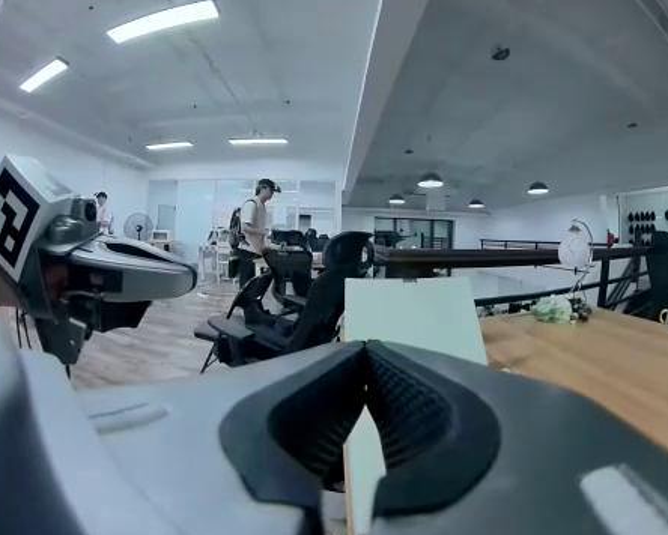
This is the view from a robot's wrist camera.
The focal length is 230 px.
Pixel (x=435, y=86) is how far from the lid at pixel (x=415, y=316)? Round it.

3.8 m.

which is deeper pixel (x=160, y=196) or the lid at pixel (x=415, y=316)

Pixel (x=160, y=196).

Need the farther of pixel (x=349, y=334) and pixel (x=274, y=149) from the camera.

Pixel (x=274, y=149).

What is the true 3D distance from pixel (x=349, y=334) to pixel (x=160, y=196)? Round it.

6.8 m.

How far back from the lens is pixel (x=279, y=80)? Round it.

2.9 m.

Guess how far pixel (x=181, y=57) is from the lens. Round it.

2.2 m.

